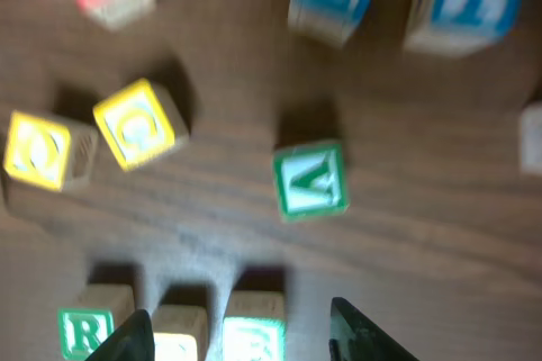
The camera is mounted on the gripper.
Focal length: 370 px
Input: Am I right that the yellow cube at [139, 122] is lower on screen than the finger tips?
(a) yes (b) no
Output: b
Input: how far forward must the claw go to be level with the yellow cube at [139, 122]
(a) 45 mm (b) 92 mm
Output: b
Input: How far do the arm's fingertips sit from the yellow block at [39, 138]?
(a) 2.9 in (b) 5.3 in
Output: b
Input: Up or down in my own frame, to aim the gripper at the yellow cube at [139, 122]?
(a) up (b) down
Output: a
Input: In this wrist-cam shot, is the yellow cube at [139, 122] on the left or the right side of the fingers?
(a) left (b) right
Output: a
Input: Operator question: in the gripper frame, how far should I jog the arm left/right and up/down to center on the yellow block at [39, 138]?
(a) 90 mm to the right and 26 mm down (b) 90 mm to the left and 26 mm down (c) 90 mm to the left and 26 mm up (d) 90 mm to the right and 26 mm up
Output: c
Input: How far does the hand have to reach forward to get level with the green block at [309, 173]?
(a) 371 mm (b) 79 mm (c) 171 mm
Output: b
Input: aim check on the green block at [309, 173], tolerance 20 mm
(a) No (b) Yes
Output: a
